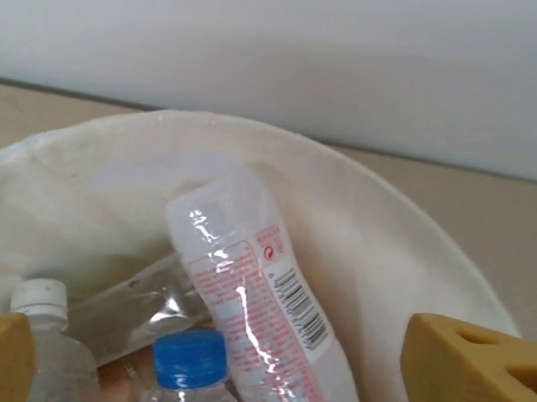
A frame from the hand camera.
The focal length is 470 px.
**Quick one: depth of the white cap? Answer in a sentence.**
From the lens, the white cap is about 10.1 inches away.

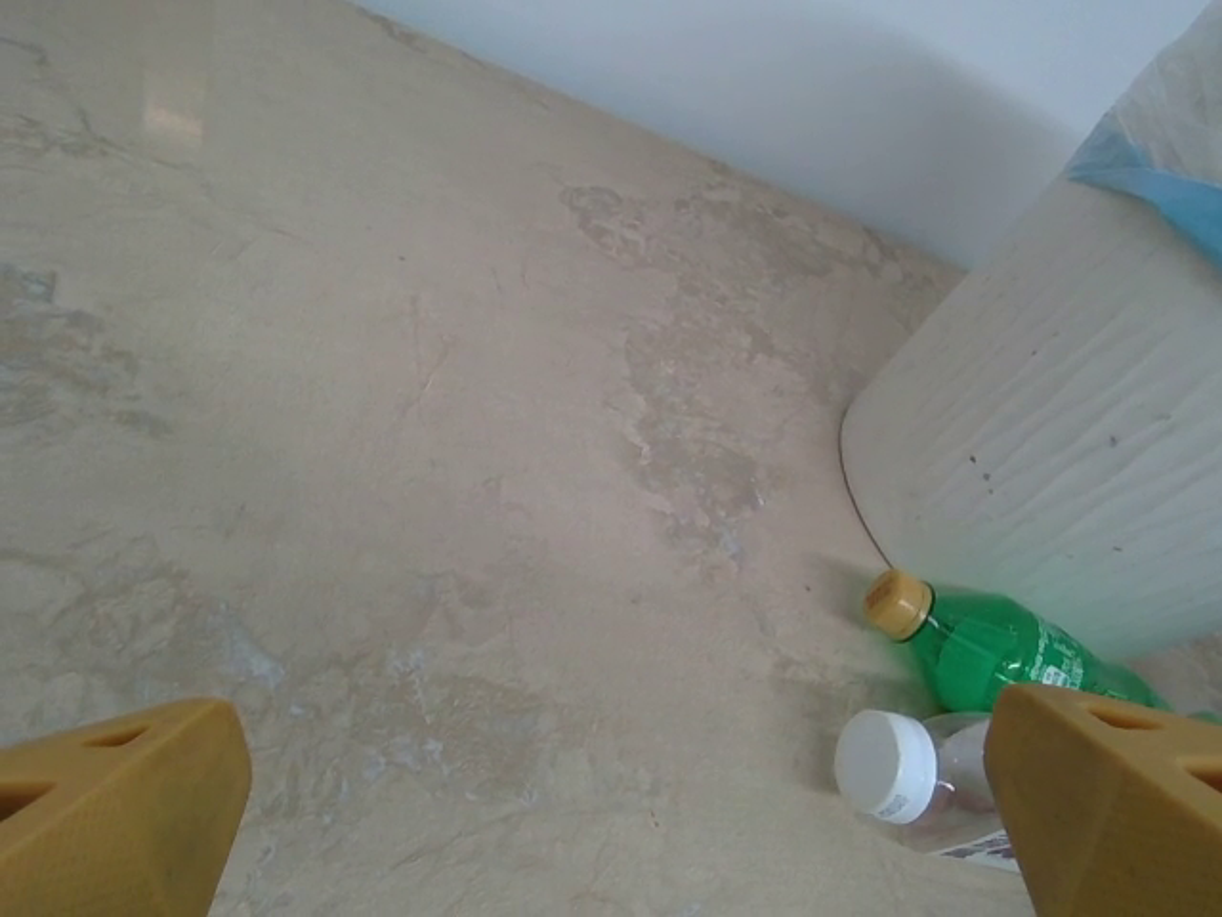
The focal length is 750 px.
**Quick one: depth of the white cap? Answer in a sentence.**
From the lens, the white cap is about 11.1 inches away.

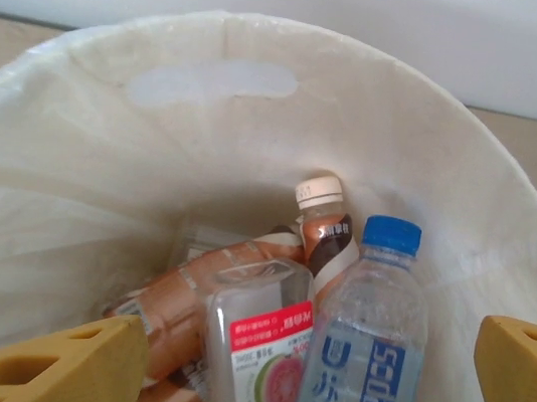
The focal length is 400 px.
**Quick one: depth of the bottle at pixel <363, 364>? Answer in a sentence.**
From the lens, the bottle at pixel <363, 364> is about 7.4 inches away.

